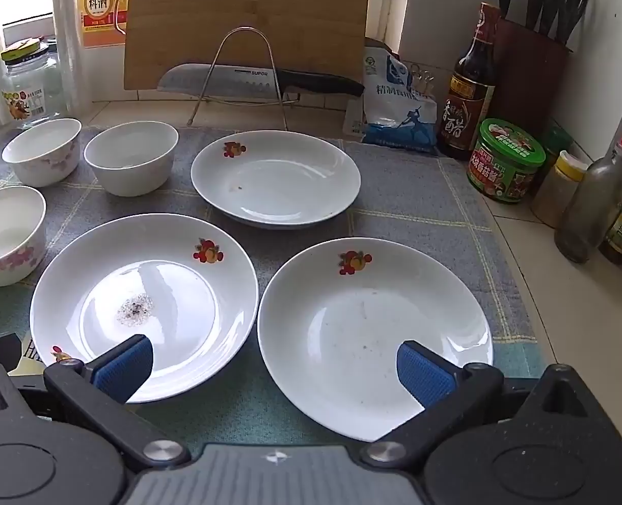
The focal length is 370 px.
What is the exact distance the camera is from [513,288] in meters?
0.361

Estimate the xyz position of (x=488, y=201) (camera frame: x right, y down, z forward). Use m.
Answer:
(0.243, -0.069, 0.477)

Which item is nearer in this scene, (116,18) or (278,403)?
(278,403)

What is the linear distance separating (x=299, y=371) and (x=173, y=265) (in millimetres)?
146

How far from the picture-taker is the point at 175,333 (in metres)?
0.271

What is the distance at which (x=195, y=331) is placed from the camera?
0.905 ft

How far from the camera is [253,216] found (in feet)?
1.252

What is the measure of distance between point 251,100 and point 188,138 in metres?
0.111

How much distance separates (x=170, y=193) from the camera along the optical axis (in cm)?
39.9

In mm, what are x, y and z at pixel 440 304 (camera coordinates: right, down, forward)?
(113, 45, 316)

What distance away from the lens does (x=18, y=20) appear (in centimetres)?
53.9

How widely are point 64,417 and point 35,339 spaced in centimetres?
20.3

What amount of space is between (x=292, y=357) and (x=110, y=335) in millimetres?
142

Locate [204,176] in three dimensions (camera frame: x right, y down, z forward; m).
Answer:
(-0.115, -0.083, 0.394)

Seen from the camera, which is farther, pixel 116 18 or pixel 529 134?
pixel 529 134

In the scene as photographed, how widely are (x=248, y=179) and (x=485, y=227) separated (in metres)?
0.289

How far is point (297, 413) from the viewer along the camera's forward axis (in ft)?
0.813

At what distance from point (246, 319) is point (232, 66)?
0.387m

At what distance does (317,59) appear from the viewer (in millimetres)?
503

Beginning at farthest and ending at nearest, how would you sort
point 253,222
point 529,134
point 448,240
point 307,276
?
point 529,134, point 448,240, point 253,222, point 307,276

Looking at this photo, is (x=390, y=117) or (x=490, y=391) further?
(x=390, y=117)

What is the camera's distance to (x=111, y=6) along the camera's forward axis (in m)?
0.466

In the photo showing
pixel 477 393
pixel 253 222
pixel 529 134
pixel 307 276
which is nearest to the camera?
pixel 477 393
